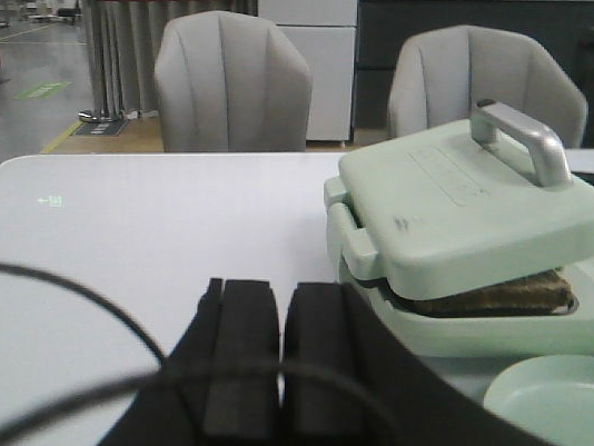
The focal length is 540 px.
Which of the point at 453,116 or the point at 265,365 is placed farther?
the point at 453,116

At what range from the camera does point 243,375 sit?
0.252 ft

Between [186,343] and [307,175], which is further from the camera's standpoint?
[307,175]

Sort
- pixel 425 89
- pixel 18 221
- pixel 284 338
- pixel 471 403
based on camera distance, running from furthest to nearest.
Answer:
pixel 425 89
pixel 18 221
pixel 284 338
pixel 471 403

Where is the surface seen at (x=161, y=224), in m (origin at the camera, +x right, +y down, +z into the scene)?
(-0.163, 0.001, 0.655)

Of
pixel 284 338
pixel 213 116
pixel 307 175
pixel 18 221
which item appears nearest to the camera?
pixel 284 338

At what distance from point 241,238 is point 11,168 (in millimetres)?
415

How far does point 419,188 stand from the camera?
468 mm

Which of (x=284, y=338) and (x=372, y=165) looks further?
(x=372, y=165)

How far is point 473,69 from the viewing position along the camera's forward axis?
1.39m

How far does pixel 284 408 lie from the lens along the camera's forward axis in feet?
0.28

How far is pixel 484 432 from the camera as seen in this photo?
69 mm

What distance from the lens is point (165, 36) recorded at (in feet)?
5.25

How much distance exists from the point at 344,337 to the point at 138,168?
2.545ft

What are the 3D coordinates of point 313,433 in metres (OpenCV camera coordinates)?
(0.002, 0.028, 0.076)

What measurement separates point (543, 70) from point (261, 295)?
1.42m

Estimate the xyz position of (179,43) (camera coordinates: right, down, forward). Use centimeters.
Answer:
(-34.9, -53.3, 159.6)

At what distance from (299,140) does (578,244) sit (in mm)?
1387

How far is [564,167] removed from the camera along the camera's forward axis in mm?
410

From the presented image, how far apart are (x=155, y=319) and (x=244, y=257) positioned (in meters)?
0.13

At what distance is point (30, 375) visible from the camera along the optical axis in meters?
0.41

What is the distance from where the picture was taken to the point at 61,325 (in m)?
0.47

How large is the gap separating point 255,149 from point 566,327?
57.07 inches
